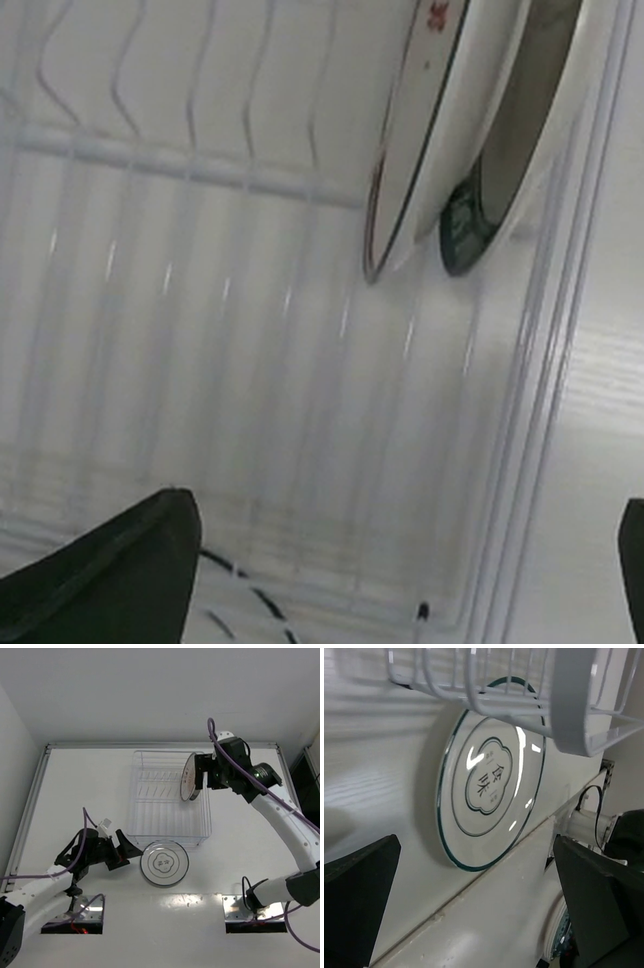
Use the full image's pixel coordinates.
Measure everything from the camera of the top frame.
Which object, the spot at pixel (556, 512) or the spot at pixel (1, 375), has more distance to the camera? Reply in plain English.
The spot at pixel (1, 375) sits farther back.

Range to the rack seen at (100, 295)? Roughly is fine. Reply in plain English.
I'd say 46 cm.

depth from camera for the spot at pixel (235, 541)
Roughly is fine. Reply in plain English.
Estimated at 43 cm.

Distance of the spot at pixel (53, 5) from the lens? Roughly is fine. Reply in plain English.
That's 47 cm.

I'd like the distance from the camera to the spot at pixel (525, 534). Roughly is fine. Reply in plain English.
Somewhere near 40 cm.

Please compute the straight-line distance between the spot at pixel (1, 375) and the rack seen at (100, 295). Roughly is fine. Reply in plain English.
Roughly 7 cm in a straight line.

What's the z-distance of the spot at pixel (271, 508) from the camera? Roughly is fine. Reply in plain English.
Looks like 43 cm.

